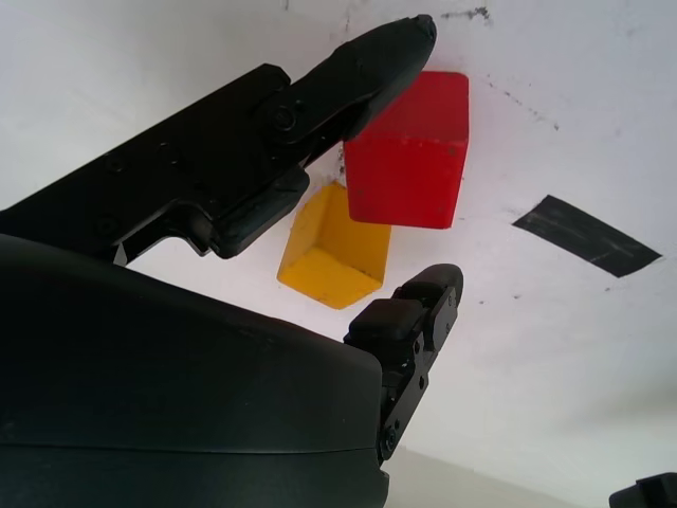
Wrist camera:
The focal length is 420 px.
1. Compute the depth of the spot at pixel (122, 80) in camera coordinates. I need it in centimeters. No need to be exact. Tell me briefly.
21 centimeters, roughly.
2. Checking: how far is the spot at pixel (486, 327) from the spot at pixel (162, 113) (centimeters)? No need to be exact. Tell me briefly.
28 centimeters or so.
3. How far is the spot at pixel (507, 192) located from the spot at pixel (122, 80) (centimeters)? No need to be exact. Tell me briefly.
I'd say 21 centimeters.
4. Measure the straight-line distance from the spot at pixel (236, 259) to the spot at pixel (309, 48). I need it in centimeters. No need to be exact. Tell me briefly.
Close to 19 centimeters.
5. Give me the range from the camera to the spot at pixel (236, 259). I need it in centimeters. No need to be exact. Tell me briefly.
Estimated at 33 centimeters.
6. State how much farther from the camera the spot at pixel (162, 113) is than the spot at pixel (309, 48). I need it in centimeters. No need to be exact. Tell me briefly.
The spot at pixel (162, 113) is farther by 5 centimeters.
